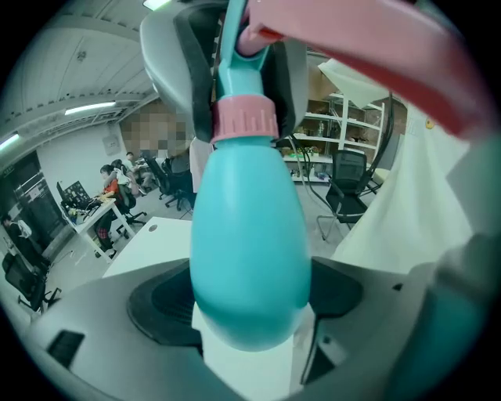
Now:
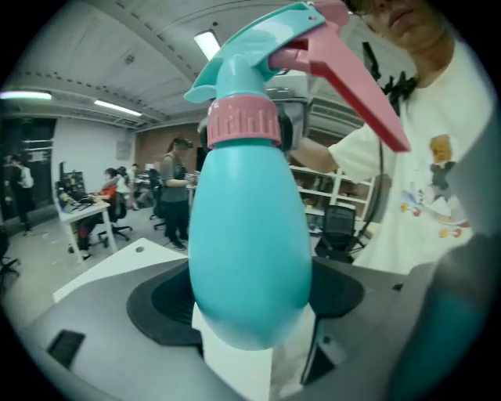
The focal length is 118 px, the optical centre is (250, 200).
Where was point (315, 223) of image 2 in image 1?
[324, 172]
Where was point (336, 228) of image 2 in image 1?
[346, 175]
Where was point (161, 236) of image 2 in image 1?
[175, 211]
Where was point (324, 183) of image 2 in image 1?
[329, 128]
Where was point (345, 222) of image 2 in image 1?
[355, 169]
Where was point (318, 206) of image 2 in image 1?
[325, 153]
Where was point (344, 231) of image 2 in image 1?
[355, 178]
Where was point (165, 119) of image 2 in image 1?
[143, 97]
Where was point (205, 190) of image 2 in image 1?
moved
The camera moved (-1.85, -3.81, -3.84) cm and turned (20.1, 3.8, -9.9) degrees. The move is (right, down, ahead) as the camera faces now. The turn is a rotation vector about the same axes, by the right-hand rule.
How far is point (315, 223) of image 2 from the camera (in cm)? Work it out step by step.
Match in image 1: (324, 172)
Lens distortion: too large to triangulate
Depth by eye ≈ 265.0 cm
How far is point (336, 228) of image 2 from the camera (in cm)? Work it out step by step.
Match in image 1: (346, 175)
Lens distortion: too large to triangulate
Depth by eye ≈ 125.3 cm
